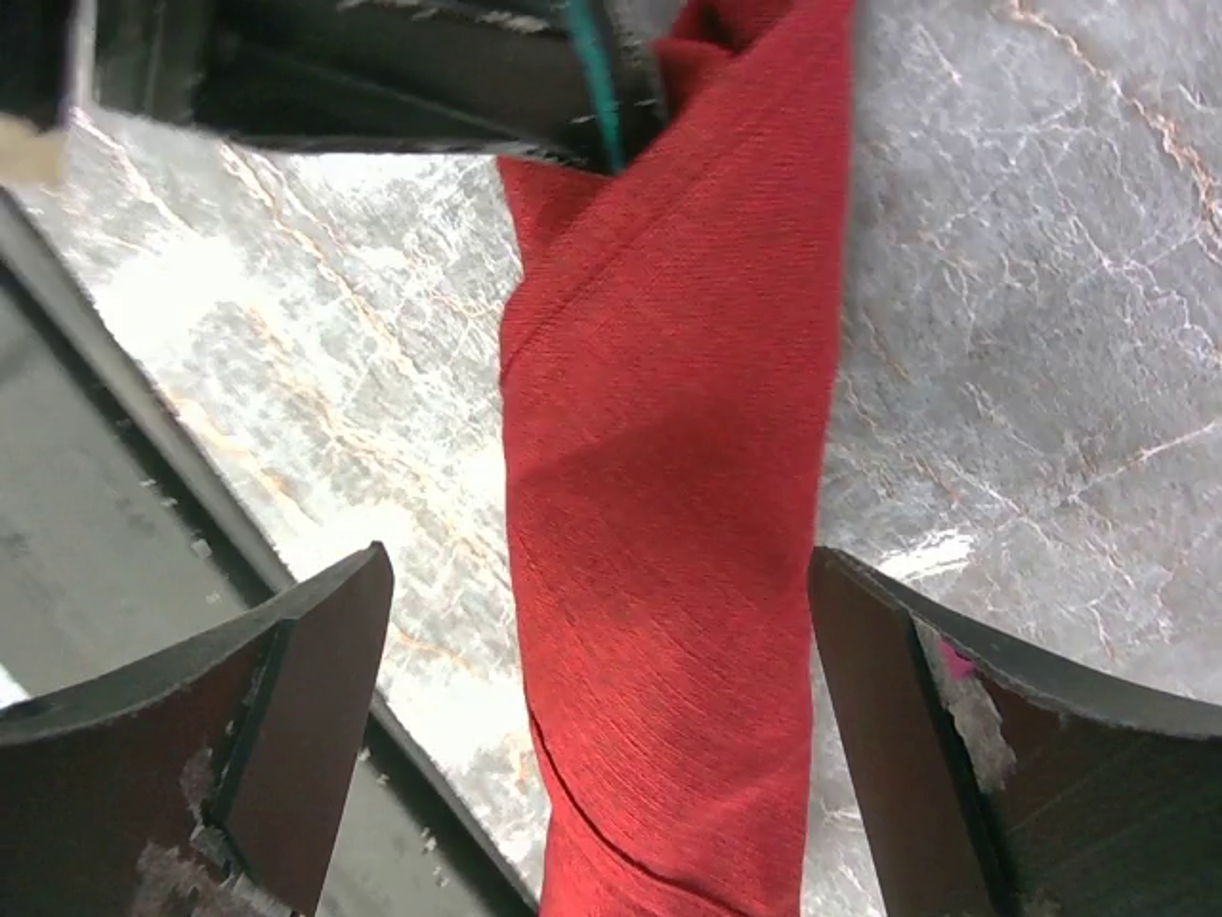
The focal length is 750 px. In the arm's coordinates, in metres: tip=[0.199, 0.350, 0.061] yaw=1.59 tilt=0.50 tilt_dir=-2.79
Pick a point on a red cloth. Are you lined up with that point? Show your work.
Red cloth: at (673, 325)
Going straight down, the gripper lands at: (605, 543)
Error right in the image ~ 0.012 m
Error up in the image ~ 0.046 m
Image right, in the arm's axes = (cos(yaw), sin(yaw)) = (cos(1.59), sin(1.59)) = (-0.019, 1.000)
Image up, in the arm's axes = (-sin(yaw), cos(yaw)) = (-1.000, -0.019)
Move = error right * image right + error up * image up = 0.012 * (-0.019, 1.000) + 0.046 * (-1.000, -0.019) = (-0.046, 0.011) m
Target = tip + move = (0.199, 0.350) + (-0.046, 0.011) = (0.153, 0.361) m
Length of the move = sqrt((-0.046)**2 + 0.011**2) = 0.047 m
Lined up (within 0.02 m)? 0.047 >= 0.02, so no
